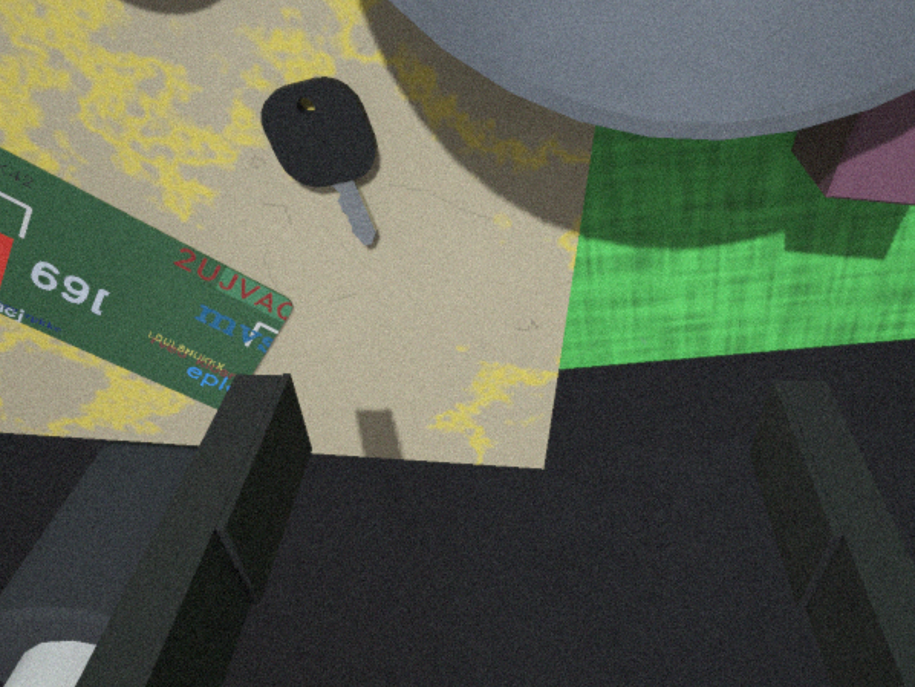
### What is the current distance between the fingertips and pixel (797, 35)? [centimeters] Round it. Reply in plain English.
Around 9 cm, I'd say.

### Looking at this photo, what's the depth of the block? [centimeters] Round it. Reply in plain English.
It's about 14 cm away.

### How far ahead of your fingertips is the key, counting only the way the gripper faces? [centimeters] Round it. Reply in plain English.
Around 5 cm forward.

### Advance the TCP 10 cm along its approach direction: would it remain short of the card?
No

### Measure the sideways offset of the block from the jaws. [centimeters] Round it. Reply in plain English.
I'd say 8 cm right.

### what's the forward distance to pixel (854, 302) from the fingertips along the gripper's pointing direction
[centimeters] Round it. Reply in plain English.
5 cm.

### For pixel (638, 106), what's the left/right correction for the gripper? [centimeters] Round it. Reply in plain English.
That's 2 cm right.

